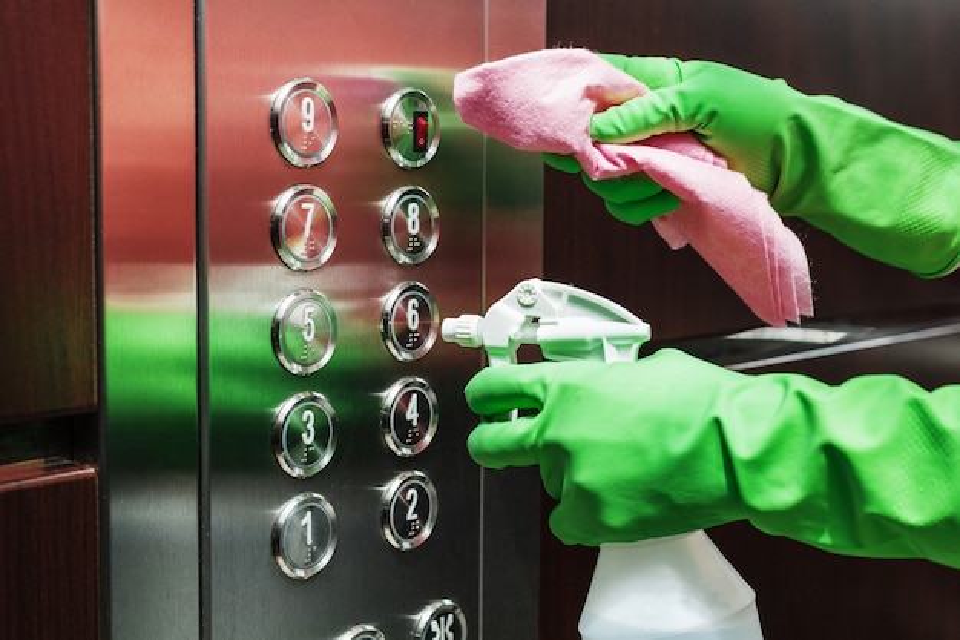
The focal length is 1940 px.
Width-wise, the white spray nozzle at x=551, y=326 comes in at 36 mm.
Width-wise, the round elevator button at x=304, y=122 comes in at 44 mm.
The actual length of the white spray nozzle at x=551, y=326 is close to 96 mm.
